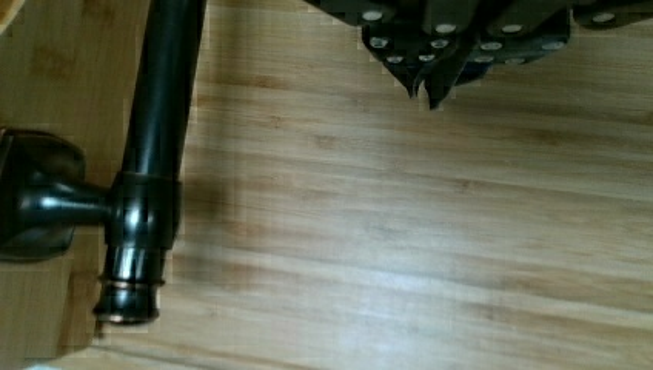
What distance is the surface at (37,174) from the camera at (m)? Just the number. 0.184
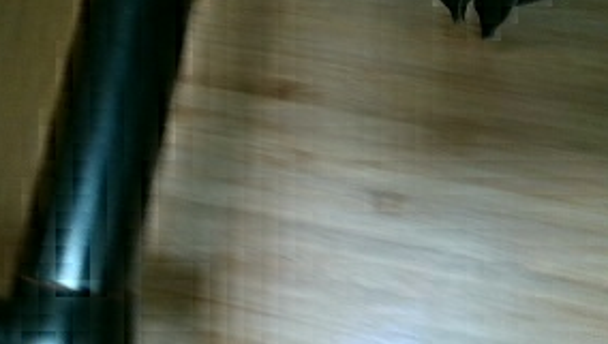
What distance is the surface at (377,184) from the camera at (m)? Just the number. 0.202
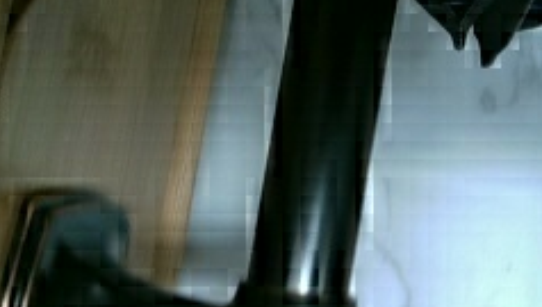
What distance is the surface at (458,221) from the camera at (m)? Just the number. 0.214
